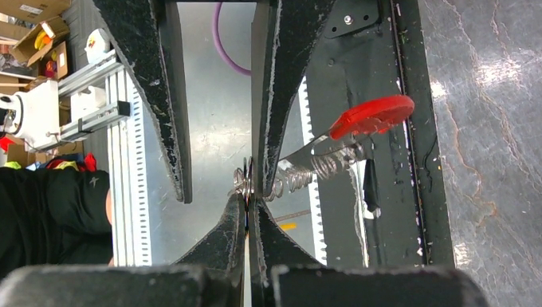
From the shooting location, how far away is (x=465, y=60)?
0.36 m

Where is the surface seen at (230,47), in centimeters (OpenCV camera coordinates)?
(-6.4, -16.6, 53.9)

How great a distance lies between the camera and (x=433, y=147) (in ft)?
1.26

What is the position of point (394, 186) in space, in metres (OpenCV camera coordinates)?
(0.138, 0.037, 0.394)

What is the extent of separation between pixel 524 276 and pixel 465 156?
12.1 cm

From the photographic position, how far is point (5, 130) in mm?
757

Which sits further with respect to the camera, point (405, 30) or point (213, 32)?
point (213, 32)

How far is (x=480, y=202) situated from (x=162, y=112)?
13.85 inches

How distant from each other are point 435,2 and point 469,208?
0.725 feet

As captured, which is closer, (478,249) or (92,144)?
(478,249)

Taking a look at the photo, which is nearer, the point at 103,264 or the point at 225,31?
the point at 225,31

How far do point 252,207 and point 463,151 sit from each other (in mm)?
312

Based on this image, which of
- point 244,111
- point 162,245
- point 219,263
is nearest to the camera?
point 219,263

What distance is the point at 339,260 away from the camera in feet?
1.39

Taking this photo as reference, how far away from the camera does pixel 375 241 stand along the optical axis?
401mm

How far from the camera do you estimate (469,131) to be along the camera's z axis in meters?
0.36

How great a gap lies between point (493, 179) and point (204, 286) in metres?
0.38

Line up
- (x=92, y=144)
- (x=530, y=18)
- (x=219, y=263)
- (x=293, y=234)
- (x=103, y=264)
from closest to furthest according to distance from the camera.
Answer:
(x=219, y=263) < (x=530, y=18) < (x=293, y=234) < (x=103, y=264) < (x=92, y=144)

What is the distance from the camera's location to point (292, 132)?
469mm

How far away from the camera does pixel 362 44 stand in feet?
1.38

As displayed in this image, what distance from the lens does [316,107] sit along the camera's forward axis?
1.474 ft

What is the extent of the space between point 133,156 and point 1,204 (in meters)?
0.45

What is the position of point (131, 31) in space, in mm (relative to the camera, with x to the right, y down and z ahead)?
(-35, -30, 84)
